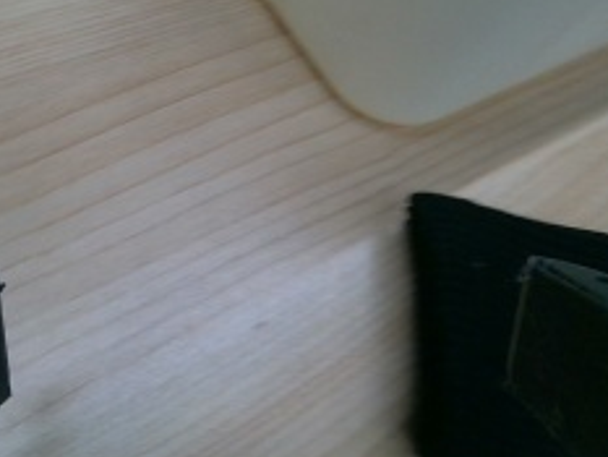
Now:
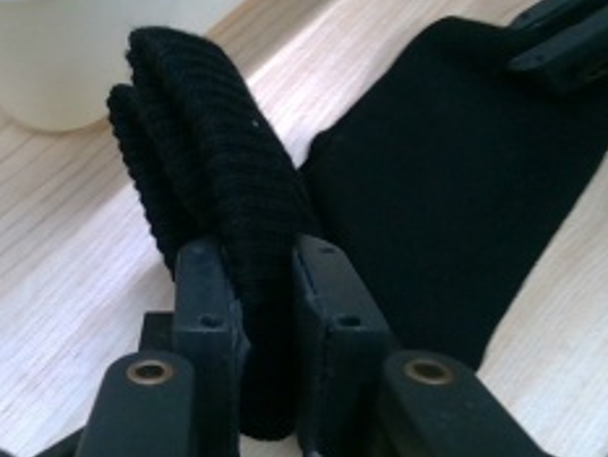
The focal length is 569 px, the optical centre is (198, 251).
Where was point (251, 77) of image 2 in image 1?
[582, 129]
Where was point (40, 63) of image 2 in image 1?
[461, 27]
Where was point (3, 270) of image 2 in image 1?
[302, 245]
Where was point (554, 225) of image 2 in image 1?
out of view
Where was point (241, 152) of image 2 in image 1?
moved
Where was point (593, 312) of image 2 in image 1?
out of view
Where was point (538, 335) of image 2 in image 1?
out of view
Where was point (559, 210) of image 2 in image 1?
out of view
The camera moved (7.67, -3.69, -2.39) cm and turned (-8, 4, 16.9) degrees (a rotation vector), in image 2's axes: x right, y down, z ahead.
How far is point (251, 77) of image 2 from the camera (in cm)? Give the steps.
Same point in image 1: (582, 129)
Lens distortion: small
With the camera's turn undone = (582, 129) rotated by (8, -4, -16.9) degrees = (482, -53)
Shift in x = 482 − 251 = 231 px
Pixels from centre = 482 − 198 = 284 px
Depth = (focal length × move right − pixels from centre × move ahead) ÷ shift = (569 × 7.67 − 284 × (-2.39)) ÷ 231 = (4364.23 − (-678.76)) ÷ 231 = 5042.99 ÷ 231 = 21.8 cm
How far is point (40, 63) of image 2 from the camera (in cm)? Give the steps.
Same point in image 1: (461, 27)
Lens distortion: small
With the camera's turn undone = (461, 27) rotated by (8, -4, -16.9) degrees = (342, -129)
Shift in x = 342 − 40 = 302 px
Pixels from centre = 342 − 198 = 144 px
Depth = (focal length × move right − pixels from centre × move ahead) ÷ shift = (569 × 7.67 − 144 × (-2.39)) ÷ 302 = (4364.23 − (-344.16)) ÷ 302 = 4708.39 ÷ 302 = 15.6 cm
